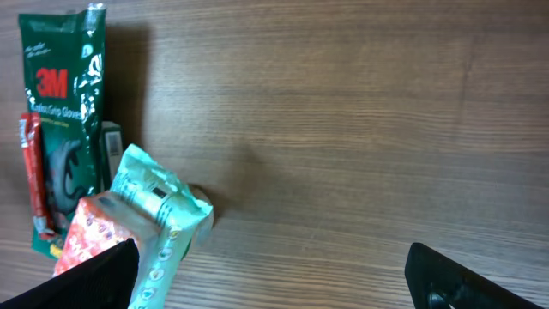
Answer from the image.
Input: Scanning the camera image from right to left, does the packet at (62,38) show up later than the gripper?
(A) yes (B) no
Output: A
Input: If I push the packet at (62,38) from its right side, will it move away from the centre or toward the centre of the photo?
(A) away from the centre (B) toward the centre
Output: A
